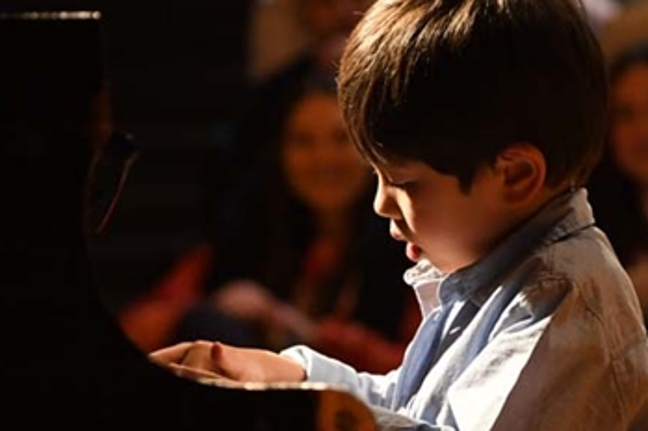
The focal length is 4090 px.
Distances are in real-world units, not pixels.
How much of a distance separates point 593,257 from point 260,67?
681 centimetres

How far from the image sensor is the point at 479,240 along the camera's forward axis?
11.5 feet

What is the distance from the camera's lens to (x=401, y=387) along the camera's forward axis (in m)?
3.65

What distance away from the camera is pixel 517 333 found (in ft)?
10.9

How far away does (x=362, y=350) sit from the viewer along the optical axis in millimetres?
7627

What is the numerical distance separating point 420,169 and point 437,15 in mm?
130

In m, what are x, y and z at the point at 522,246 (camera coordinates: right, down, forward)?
(0.17, 0.03, 3.46)

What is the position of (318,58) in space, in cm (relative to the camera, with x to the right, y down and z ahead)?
(-1, -35, 907)

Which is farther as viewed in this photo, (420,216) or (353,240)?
(353,240)

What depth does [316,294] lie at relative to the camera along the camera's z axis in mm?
8273

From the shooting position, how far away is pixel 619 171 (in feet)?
26.9

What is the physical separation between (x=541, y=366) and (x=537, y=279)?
0.12 m

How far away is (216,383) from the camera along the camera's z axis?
3.01 m

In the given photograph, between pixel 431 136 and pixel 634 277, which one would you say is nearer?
pixel 431 136

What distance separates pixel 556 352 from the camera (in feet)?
10.8

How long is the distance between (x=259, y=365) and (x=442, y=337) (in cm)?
20

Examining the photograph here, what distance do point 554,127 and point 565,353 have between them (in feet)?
0.72

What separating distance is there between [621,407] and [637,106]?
16.1ft

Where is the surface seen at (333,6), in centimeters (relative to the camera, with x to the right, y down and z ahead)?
(2, -47, 929)

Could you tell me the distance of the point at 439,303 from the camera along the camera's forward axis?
372cm

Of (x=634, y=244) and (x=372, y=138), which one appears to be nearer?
(x=372, y=138)
